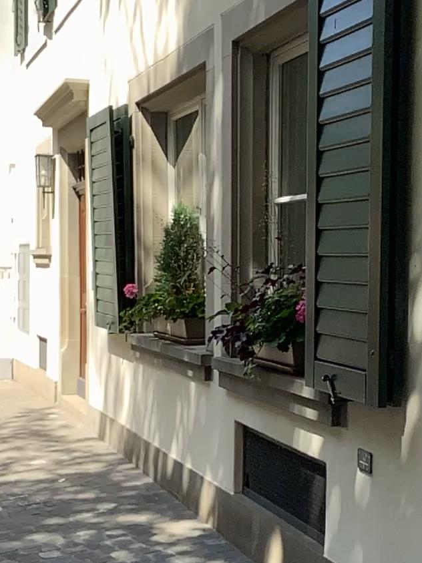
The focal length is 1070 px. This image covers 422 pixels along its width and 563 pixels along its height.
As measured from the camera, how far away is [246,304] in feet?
15.4

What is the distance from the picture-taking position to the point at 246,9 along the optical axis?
4872 millimetres

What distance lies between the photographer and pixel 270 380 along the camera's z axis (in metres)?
4.53

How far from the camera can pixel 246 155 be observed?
499 centimetres

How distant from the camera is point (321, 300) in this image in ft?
12.5

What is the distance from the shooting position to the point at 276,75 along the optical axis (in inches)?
186

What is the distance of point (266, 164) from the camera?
15.8 feet
